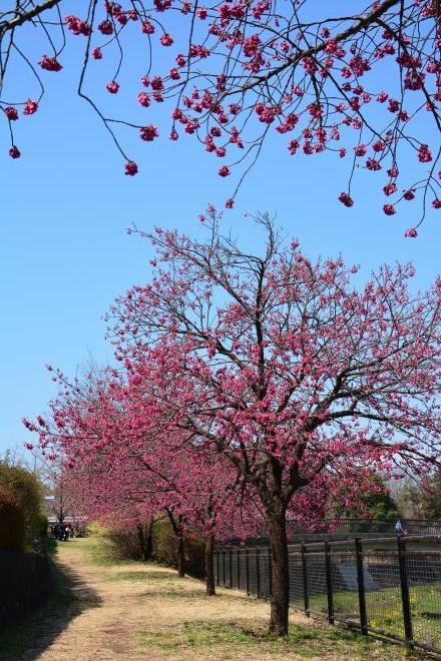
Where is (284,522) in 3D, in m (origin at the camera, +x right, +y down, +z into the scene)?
(1.13, 3.39, 11.87)

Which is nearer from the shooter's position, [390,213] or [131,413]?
[390,213]

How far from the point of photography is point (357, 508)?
42.3ft

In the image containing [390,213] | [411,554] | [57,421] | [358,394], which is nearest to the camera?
[390,213]

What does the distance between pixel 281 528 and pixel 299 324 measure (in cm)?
366

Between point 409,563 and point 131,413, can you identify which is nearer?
point 409,563

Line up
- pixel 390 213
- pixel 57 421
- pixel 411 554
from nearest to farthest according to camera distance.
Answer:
pixel 390 213
pixel 411 554
pixel 57 421

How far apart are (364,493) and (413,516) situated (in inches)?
1904

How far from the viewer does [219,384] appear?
11852mm

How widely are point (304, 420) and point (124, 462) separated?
5.02m

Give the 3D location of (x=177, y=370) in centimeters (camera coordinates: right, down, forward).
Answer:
(-75, 69, 1175)

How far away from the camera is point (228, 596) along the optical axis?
18578 millimetres

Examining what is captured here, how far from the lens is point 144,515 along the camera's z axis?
27.1 m

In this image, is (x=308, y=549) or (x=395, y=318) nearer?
(x=395, y=318)

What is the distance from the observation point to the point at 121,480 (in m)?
20.1

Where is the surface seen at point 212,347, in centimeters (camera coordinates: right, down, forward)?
(-13, 30, 1197)

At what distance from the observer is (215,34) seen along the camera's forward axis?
5402mm

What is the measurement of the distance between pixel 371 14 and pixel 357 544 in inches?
332

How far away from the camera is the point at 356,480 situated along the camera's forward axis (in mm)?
11742

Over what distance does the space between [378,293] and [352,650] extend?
5.97 meters

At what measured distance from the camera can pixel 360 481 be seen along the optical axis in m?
11.9

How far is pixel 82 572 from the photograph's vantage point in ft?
85.7

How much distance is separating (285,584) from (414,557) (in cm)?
341
